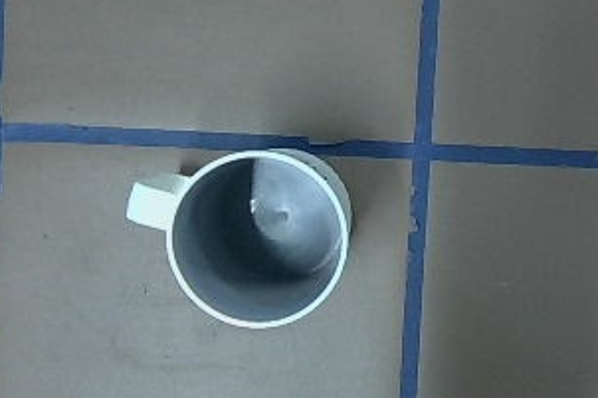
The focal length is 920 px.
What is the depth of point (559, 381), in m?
0.530
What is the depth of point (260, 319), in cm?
43.0
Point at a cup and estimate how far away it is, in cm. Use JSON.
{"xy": [254, 226], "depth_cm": 52.1}
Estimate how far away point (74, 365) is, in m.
0.520
